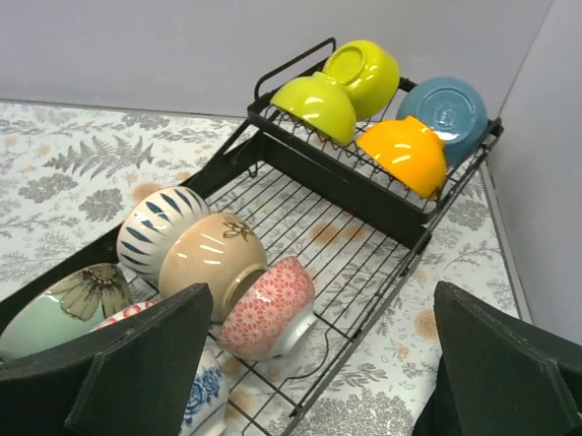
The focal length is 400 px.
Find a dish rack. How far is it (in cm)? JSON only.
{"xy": [319, 202], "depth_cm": 57.5}
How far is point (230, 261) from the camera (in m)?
0.374
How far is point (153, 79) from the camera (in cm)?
66.5
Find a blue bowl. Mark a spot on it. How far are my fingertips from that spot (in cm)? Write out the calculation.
Where the fingertips would meet: at (321, 291), depth ~ 14.9 cm
Blue bowl: at (445, 103), depth ~ 47.9 cm
Ahead = object depth - fingertip depth = 47.9 - 14.9 = 33.0 cm
Right of the fingertips ~ 14.6 cm
Down from the fingertips ~ -18.4 cm
Total distance = sqrt(ahead**2 + right**2 + down**2) = sqrt(33.0**2 + 14.6**2 + (-18.4)**2) = 40.5 cm
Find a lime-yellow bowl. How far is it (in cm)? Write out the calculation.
Location: (362, 65)
Edges: (344, 45), (386, 104)
Size in pixels = sqrt((386 - 344)**2 + (104 - 45)**2) = 72 px
True size ~ 9.7 cm
Distance from the camera = focal length * true size / size in pixels = 400 * 9.7 / 72 = 53.9 cm
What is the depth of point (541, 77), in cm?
55.7
